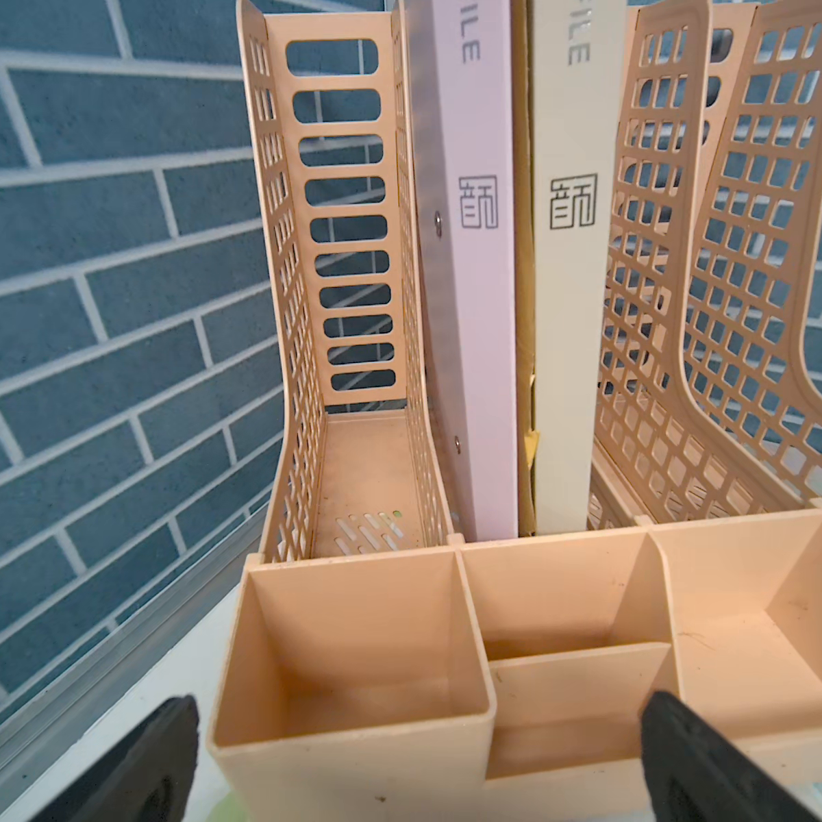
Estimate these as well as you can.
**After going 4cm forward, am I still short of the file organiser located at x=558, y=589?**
yep

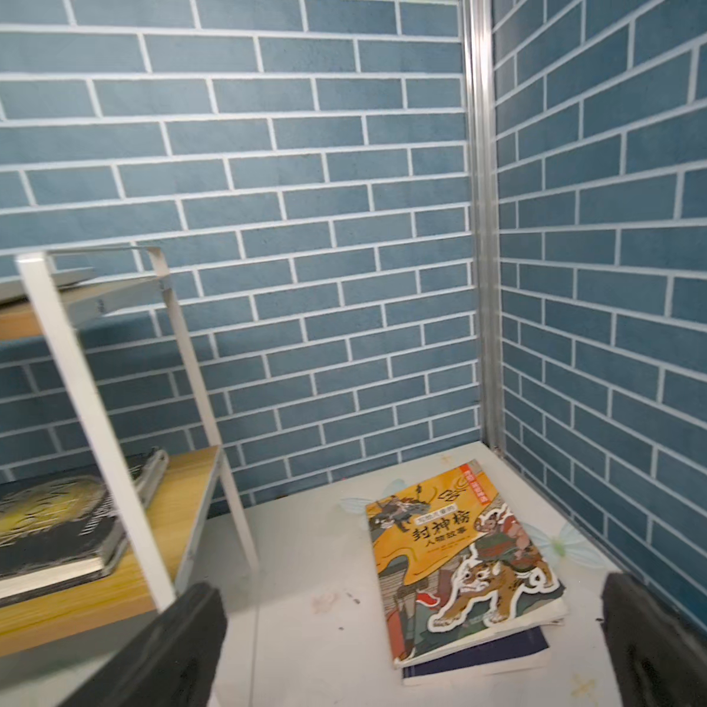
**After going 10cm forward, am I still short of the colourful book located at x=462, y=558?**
yep

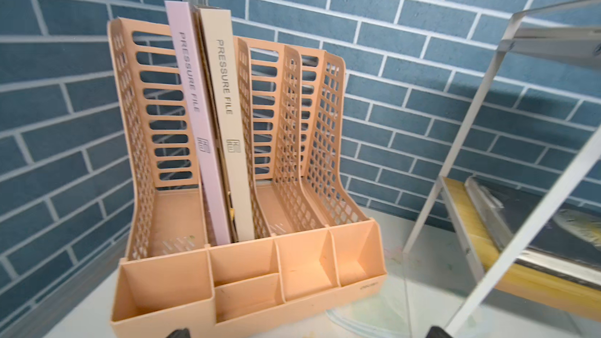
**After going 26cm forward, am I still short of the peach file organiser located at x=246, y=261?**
nope

